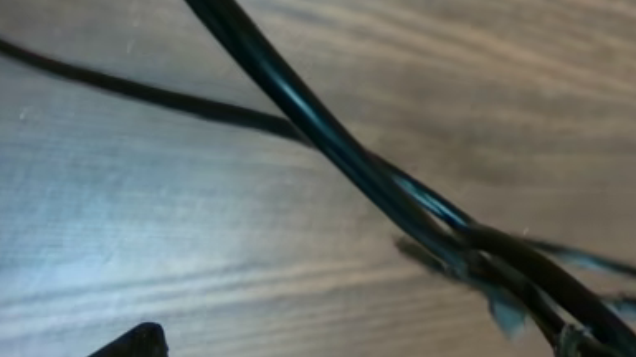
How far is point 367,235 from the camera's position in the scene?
0.947 feet

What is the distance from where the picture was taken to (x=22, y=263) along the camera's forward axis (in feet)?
0.796

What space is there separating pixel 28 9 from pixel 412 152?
174 millimetres

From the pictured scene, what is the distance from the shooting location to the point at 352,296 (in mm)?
305

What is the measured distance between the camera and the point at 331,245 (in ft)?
0.934

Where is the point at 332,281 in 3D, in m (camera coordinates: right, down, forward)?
(0.009, 0.056, 0.296)

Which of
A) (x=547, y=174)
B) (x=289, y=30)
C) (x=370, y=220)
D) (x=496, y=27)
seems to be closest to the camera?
(x=289, y=30)

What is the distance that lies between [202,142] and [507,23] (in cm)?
15.5

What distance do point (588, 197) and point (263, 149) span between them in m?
0.212

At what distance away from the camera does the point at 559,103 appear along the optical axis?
0.284 metres

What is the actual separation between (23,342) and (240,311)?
9.9 centimetres

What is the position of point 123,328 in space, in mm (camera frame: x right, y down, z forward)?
(-94, 73, 272)

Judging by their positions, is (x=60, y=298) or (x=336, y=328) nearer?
(x=60, y=298)

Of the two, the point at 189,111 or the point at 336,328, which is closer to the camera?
the point at 189,111

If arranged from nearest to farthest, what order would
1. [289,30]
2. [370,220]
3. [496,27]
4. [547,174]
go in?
[289,30] < [496,27] < [370,220] < [547,174]

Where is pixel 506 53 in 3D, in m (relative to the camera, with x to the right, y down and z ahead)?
(0.095, -0.063, 0.261)

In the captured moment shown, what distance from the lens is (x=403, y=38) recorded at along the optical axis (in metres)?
0.242

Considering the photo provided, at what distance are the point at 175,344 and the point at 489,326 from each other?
200mm

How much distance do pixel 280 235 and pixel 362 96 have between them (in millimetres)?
81

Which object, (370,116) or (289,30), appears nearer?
(289,30)

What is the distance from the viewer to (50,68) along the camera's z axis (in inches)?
8.25

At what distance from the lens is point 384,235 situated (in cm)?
29.2

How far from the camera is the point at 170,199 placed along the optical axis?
0.247 m
